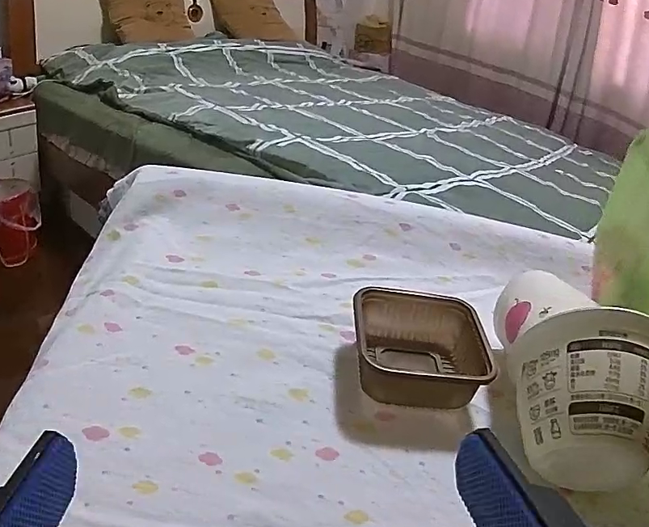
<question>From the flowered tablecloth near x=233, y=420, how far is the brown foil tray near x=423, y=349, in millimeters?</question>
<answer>119 mm</answer>
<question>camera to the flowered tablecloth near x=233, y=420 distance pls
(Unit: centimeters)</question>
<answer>20.9 cm</answer>
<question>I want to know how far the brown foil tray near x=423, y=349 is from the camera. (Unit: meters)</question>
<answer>0.276 m</answer>
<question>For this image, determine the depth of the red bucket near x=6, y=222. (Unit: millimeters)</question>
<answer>1424 mm</answer>
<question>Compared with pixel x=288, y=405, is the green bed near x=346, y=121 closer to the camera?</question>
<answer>No</answer>
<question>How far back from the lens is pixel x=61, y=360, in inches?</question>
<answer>8.5 in</answer>
